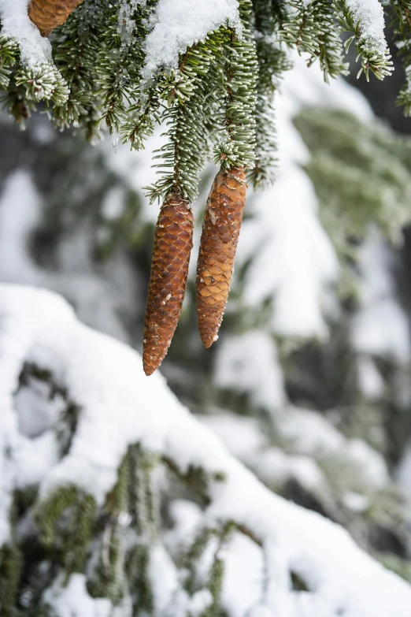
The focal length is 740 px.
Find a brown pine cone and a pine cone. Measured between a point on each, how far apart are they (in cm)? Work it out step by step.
Brown pine cone: pixel (166, 279), depth ~ 52.4 cm
Pine cone: pixel (218, 249), depth ~ 52.2 cm
Difference across the image ~ 4.2 cm
Depth difference = 52.4 - 52.2 = 0.2 cm
Distance = sqrt(difference across the image**2 + depth difference**2) = sqrt(4.2**2 + 0.2**2) = 4.2 cm
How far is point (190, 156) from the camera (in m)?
0.548
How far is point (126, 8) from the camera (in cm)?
53.0
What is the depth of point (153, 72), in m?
0.515
